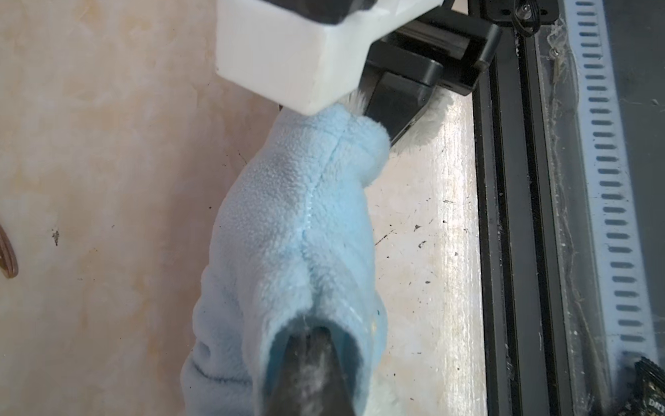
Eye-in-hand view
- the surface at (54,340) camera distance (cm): 31.2
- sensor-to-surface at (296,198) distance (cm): 10.9
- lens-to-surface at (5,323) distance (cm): 31.3
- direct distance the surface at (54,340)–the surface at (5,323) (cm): 5.4
